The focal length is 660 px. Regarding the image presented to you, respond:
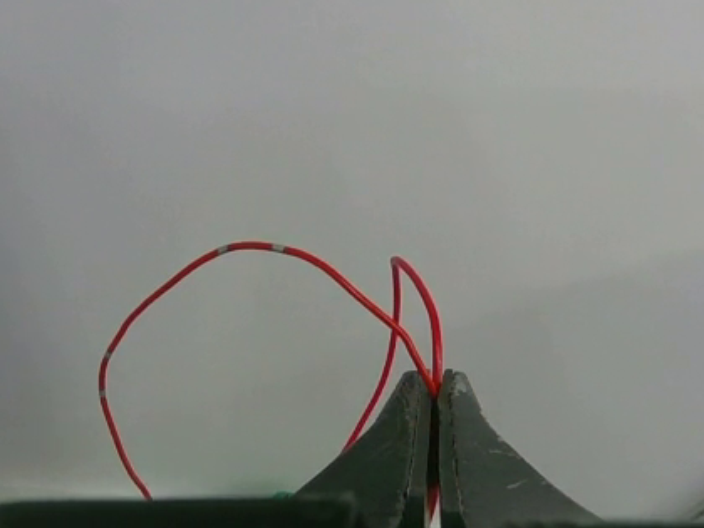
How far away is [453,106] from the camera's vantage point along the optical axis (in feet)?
1.504

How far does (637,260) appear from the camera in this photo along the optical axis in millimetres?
576

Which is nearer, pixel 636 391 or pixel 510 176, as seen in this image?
pixel 510 176

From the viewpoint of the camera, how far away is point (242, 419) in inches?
25.43

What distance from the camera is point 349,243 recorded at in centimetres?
52.4

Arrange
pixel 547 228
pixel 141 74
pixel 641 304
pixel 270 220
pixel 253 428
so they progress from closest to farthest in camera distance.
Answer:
pixel 141 74
pixel 270 220
pixel 547 228
pixel 641 304
pixel 253 428

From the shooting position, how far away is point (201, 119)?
0.444 metres

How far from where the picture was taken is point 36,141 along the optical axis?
1.451 ft

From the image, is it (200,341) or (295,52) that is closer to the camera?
(295,52)

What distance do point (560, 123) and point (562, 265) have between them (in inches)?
5.68

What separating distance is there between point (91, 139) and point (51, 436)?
1.043 ft

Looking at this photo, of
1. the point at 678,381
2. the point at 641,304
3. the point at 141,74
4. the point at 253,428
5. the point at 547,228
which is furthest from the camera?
the point at 678,381

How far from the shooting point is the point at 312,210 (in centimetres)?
49.9

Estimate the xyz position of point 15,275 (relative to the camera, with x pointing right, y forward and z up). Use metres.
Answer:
(-0.243, 0.506, -0.009)

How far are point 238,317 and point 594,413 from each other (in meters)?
0.429

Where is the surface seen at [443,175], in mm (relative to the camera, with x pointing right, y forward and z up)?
(69, 493, 66)

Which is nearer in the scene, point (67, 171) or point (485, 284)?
point (67, 171)

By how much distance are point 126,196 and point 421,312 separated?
0.843ft

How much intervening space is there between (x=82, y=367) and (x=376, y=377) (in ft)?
0.841

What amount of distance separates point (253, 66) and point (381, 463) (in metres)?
0.374

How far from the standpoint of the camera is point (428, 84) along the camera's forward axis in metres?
0.446

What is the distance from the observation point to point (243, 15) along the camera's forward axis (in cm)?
40.7

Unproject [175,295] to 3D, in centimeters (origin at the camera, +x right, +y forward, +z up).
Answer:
(-13.8, 53.6, -2.6)
